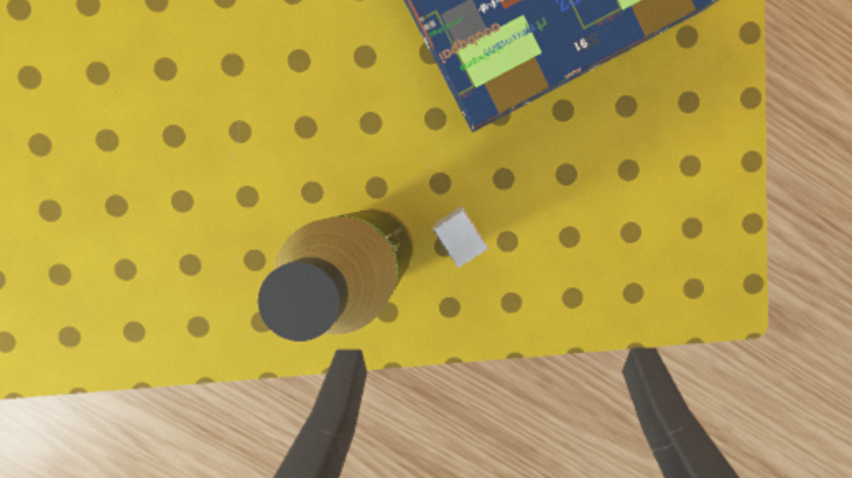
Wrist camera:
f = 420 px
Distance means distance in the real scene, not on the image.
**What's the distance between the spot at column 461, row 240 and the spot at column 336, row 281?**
100 mm

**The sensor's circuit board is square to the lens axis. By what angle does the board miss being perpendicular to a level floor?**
82 degrees

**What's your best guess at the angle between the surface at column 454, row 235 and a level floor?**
0 degrees

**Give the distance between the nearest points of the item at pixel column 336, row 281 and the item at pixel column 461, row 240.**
21 mm

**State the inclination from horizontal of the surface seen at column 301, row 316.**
0 degrees

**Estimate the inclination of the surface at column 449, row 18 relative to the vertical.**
90 degrees

